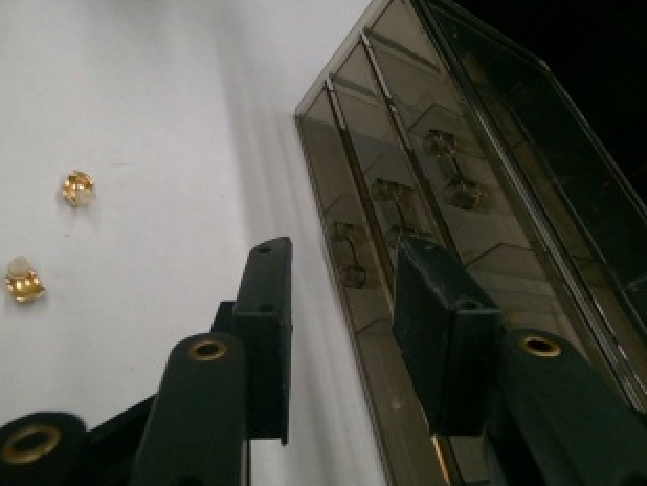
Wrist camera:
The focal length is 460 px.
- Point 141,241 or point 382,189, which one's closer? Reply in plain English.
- That's point 141,241.
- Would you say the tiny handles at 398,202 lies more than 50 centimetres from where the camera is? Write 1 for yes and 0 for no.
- 0
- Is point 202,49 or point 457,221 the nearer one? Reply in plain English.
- The nearer one is point 457,221.
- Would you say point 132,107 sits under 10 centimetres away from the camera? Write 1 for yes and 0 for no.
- 0
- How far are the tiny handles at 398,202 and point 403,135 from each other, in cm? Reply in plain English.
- approx 3.2 centimetres
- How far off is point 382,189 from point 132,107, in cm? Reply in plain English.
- approx 12.9 centimetres
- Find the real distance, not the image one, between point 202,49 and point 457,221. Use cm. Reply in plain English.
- Around 19.6 centimetres.
